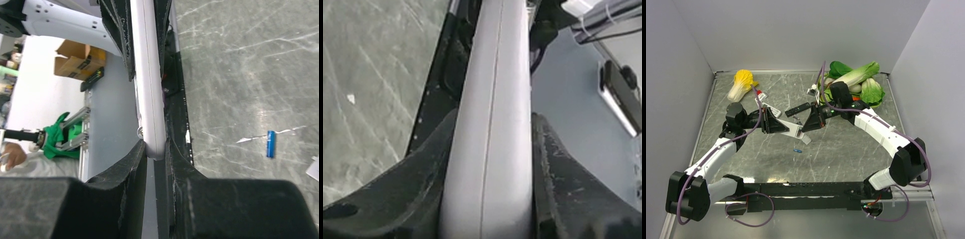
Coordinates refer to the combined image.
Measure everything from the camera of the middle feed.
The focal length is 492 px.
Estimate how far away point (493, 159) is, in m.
0.09
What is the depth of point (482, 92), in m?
0.11
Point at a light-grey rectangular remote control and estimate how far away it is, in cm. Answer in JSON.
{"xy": [495, 61], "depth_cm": 12.5}
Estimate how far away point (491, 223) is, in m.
0.08
